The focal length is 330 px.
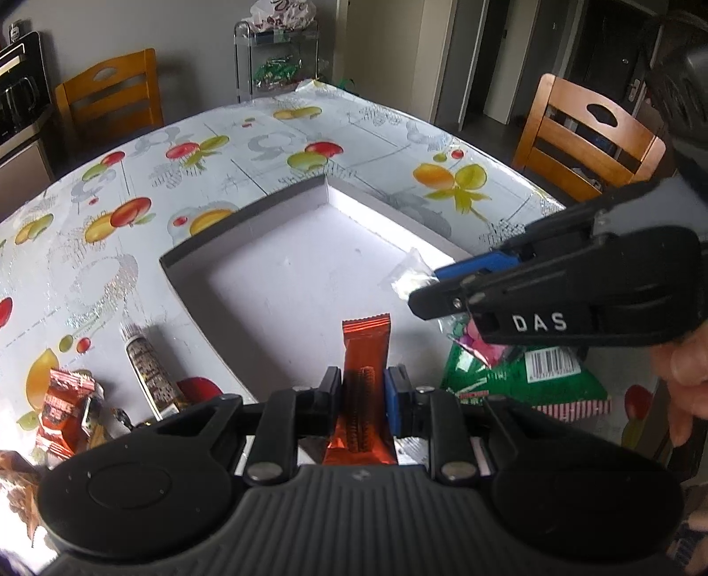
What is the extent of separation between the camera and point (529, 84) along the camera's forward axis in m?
2.589

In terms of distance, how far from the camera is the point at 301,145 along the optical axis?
445 millimetres

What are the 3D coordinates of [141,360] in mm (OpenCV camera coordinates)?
(-160, 48, 200)

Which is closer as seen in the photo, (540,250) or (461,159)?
(540,250)

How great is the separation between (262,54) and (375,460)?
151.0 cm

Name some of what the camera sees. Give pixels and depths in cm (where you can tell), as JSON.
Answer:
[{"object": "orange-red snack bar", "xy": [366, 350], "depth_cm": 15.0}, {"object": "brown patterned stick pack", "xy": [148, 368], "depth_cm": 19.8}, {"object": "shelf rack", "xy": [279, 53], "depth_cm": 111.5}, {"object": "clear packet", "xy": [409, 277]}, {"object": "green bag", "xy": [527, 381], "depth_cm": 16.0}, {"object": "shallow white box", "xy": [248, 222], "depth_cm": 29.0}]

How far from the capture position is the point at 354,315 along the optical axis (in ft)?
0.852

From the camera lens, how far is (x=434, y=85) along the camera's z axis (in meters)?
1.991

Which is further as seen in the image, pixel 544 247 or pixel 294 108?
pixel 294 108

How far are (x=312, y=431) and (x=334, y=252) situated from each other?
0.216 m

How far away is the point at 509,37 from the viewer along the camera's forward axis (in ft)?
7.176

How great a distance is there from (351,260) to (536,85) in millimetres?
3823

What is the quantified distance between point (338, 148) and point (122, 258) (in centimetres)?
32.5

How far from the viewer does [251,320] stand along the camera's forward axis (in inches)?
9.76

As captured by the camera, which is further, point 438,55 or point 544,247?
point 438,55

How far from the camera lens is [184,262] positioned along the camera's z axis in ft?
0.828

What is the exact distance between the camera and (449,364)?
193 millimetres

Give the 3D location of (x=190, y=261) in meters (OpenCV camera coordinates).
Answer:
(-0.146, -0.029, 0.257)
